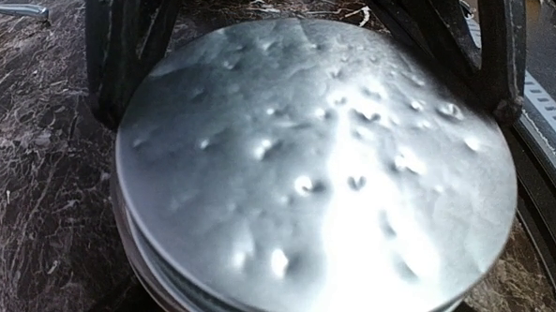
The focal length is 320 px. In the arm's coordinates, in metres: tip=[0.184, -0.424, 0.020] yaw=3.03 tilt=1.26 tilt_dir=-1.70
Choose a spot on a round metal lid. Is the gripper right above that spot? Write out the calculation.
Round metal lid: at (313, 174)
Where the gripper would land: (277, 283)
Gap right in the picture ≈ 0.000 m
Gap up in the picture ≈ -0.003 m
Picture right, in the arm's axes = (cos(yaw), sin(yaw)) = (cos(3.03), sin(3.03)) = (-0.994, 0.111)
Picture up, in the arm's axes = (-sin(yaw), cos(yaw)) = (-0.111, -0.994)
Move = gap right · picture right + gap up · picture up = 0.000 · (-0.994, 0.111) + (-0.003) · (-0.111, -0.994) = (0.000, 0.003) m
New position = tip + move = (0.184, -0.424) + (0.000, 0.003) = (0.184, -0.421) m
Length of the move = √(0.000² + 0.003²) = 0.003 m
Lined up (within 0.02 m)? 0.003 < 0.02, so yes
